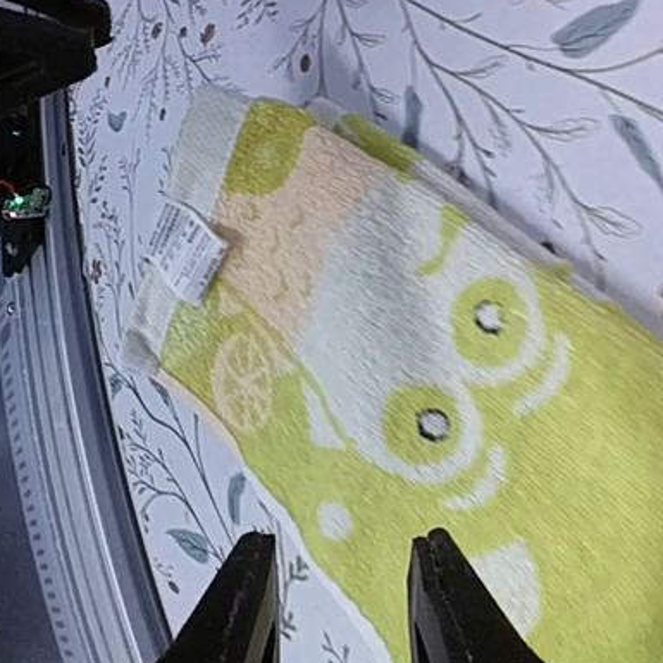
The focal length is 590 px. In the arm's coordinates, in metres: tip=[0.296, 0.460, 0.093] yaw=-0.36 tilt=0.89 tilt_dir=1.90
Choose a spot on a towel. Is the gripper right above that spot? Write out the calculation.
Towel: at (470, 364)
Spot straight below the gripper: (498, 486)
Error right in the image ≈ -0.008 m
Error up in the image ≈ 0.035 m
Image right, in the arm's axes = (cos(yaw), sin(yaw)) = (cos(-0.36), sin(-0.36)) = (0.936, -0.352)
Image up, in the arm's axes = (-sin(yaw), cos(yaw)) = (0.352, 0.936)
Move = error right × image right + error up × image up = -0.008 × (0.936, -0.352) + 0.035 × (0.352, 0.936) = (0.005, 0.036) m
New position = tip + move = (0.296, 0.460) + (0.005, 0.036) = (0.301, 0.496) m
Length of the move = √(0.005² + 0.036²) = 0.036 m
Lined up (within 0.02 m)? 0.036 ≥ 0.02, so no
